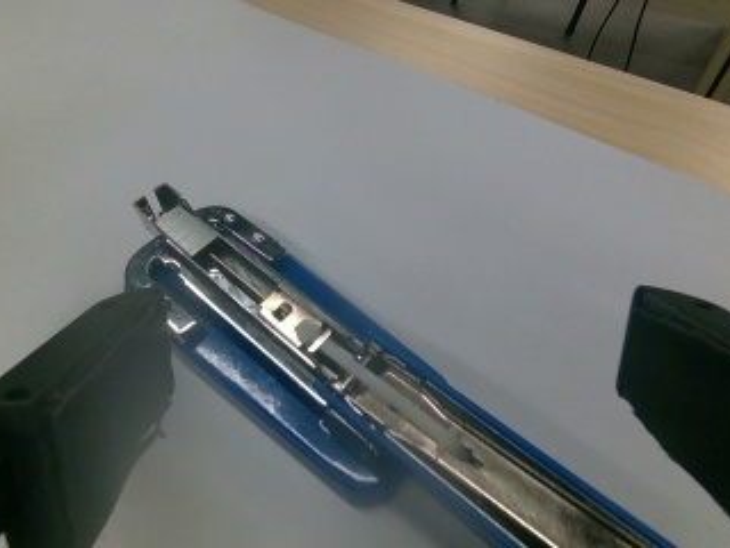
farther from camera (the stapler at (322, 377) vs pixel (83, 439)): stapler at (322, 377)
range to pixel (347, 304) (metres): 0.184
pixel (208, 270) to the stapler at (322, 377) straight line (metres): 0.057
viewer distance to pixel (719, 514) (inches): 5.8
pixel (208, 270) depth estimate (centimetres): 16.9
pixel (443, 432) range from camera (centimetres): 13.1
